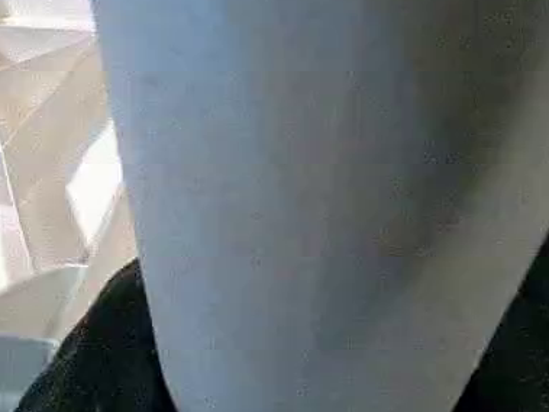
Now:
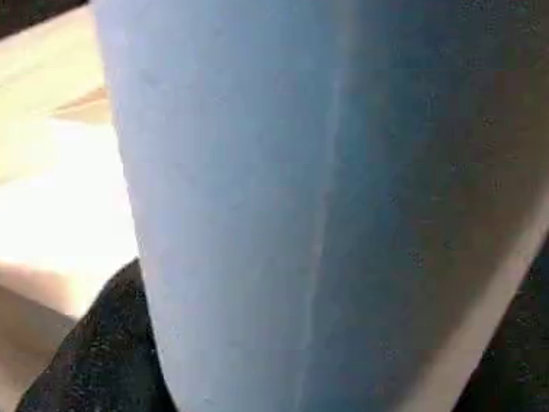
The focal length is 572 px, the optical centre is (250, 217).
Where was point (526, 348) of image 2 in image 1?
on the gripper
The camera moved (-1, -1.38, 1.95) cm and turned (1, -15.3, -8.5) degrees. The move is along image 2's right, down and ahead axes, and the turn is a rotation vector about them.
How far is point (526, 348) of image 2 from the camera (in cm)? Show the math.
Match in image 1: it moves with the camera, so can't triangulate
Depth ≈ 7.6 cm
